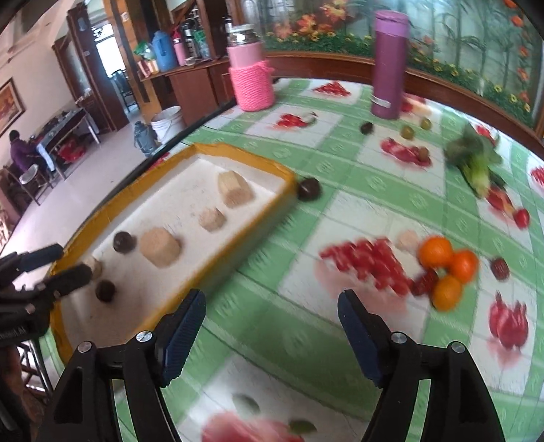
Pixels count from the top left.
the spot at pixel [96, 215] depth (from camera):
0.22 metres
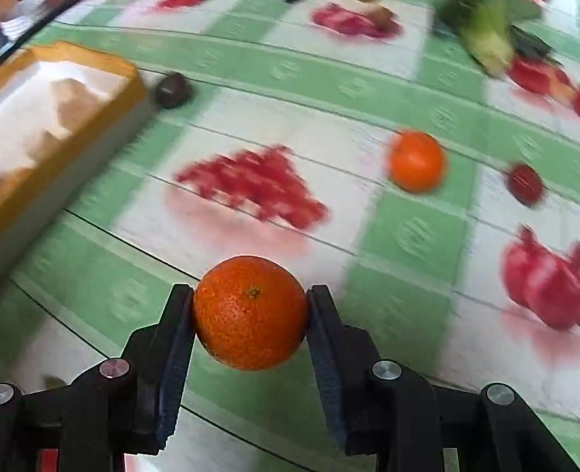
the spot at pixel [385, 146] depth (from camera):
0.24 metres
